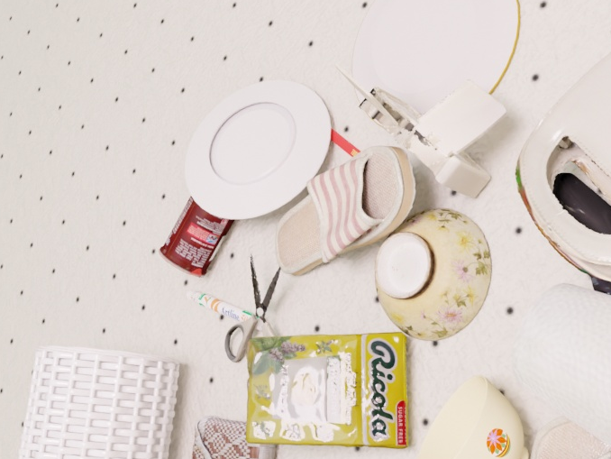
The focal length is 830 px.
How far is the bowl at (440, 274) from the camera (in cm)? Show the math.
Opposite edges: (434, 208), (434, 341)
Real size ≈ 14.2 cm
Size in pixels = 341 − 208 = 133 px
Depth = focal length × real size / size in pixels = 830 × 14.2 / 133 = 88.6 cm
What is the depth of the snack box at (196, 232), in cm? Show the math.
Opposite edges: (209, 213), (179, 268)
Real size ≈ 8.3 cm
Size in pixels = √((209 − 179)² + (268 − 213)²) = 63 px
Depth = focal length × real size / size in pixels = 830 × 8.3 / 63 = 109.3 cm
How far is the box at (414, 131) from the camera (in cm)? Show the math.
Opposite edges: (339, 72), (506, 111)
Real size ≈ 17.5 cm
Size in pixels = √((506 − 339)² + (111 − 72)²) = 171 px
Depth = focal length × real size / size in pixels = 830 × 17.5 / 171 = 84.9 cm
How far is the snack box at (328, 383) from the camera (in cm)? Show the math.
Opposite edges: (248, 389), (408, 389)
Real size ≈ 17.3 cm
Size in pixels = 408 − 248 = 160 px
Depth = focal length × real size / size in pixels = 830 × 17.3 / 160 = 89.7 cm
